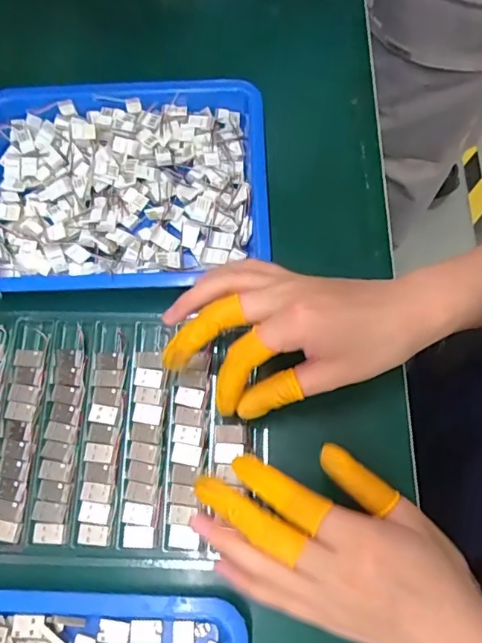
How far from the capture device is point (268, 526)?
268 mm

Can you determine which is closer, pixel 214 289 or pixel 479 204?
pixel 214 289

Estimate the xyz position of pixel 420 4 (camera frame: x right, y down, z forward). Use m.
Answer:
(0.170, -0.300, 0.501)

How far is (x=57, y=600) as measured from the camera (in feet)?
0.91

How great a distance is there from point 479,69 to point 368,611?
1.766 feet

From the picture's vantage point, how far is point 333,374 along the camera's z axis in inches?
11.62

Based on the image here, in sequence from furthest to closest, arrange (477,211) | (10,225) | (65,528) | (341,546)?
1. (477,211)
2. (10,225)
3. (65,528)
4. (341,546)

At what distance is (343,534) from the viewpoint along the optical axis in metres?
0.26

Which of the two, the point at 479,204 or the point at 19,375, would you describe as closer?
the point at 19,375

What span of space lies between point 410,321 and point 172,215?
18.9cm

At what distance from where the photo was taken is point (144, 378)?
0.34m

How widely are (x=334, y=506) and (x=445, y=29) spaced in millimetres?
476

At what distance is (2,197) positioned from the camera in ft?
1.24

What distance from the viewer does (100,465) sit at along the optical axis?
1.047ft

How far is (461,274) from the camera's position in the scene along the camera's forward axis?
309mm

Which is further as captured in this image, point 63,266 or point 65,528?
point 63,266

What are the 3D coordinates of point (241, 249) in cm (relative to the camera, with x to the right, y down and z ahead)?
(-0.1, -5.2, 37.0)

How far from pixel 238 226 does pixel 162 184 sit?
0.234 feet

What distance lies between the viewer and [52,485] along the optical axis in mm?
313

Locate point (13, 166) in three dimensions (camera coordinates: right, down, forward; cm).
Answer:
(-17.6, -11.9, 39.1)

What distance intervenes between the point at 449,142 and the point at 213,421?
539mm

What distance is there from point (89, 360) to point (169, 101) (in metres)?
0.21

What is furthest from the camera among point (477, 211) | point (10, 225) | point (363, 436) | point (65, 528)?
point (477, 211)
